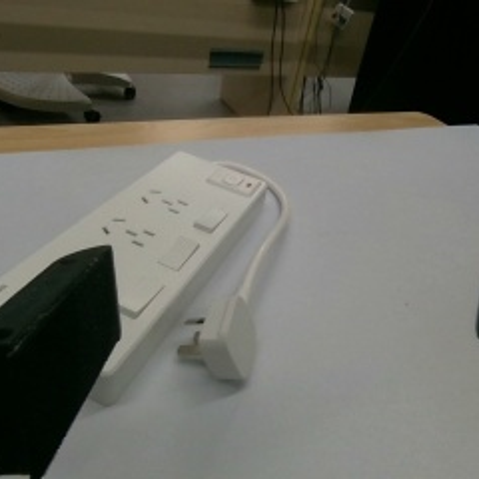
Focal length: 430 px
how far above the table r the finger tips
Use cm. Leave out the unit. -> 13.1
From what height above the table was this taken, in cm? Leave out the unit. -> 20.4
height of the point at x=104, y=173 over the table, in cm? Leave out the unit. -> 0.0
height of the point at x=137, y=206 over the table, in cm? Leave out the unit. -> 2.5
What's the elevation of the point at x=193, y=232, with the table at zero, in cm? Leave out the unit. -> 2.4
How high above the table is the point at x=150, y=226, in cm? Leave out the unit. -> 2.5
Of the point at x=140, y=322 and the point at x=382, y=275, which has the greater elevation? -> point at x=140, y=322
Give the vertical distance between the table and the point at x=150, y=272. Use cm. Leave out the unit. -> 2.5
